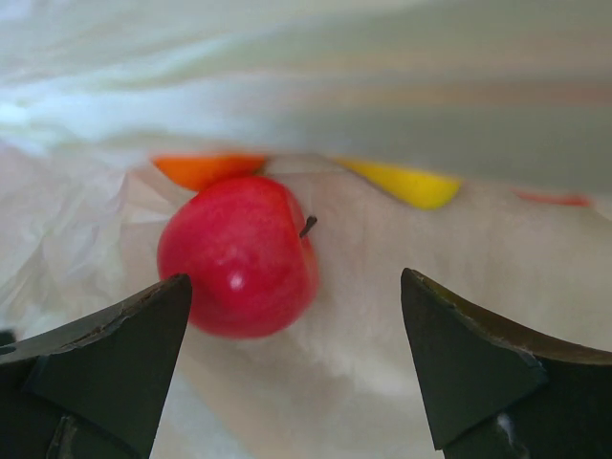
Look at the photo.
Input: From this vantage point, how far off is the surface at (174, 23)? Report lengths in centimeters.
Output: 24.5 centimeters
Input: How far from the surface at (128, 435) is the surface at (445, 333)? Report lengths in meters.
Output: 0.088 meters
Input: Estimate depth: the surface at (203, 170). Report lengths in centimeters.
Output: 18.7 centimeters
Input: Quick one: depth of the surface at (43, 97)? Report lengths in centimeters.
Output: 26.2 centimeters
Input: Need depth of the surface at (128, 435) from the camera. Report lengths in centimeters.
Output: 9.9 centimeters
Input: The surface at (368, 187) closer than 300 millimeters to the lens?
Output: Yes
